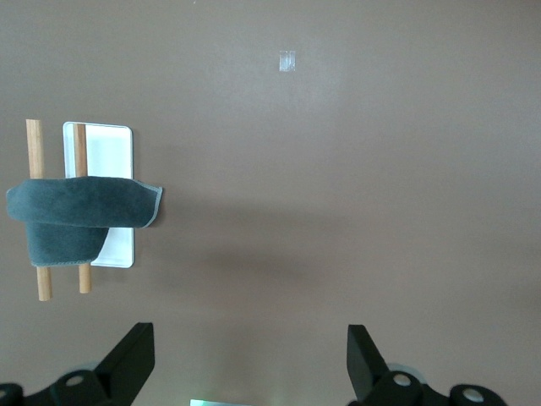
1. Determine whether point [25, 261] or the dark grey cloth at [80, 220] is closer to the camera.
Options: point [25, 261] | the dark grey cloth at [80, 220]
the dark grey cloth at [80, 220]
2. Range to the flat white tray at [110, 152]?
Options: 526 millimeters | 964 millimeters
526 millimeters
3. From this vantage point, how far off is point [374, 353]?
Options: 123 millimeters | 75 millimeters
123 millimeters
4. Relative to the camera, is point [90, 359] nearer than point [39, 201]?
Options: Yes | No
No
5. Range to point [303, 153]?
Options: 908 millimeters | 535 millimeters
535 millimeters
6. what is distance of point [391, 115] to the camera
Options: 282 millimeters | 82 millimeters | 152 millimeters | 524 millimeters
524 millimeters
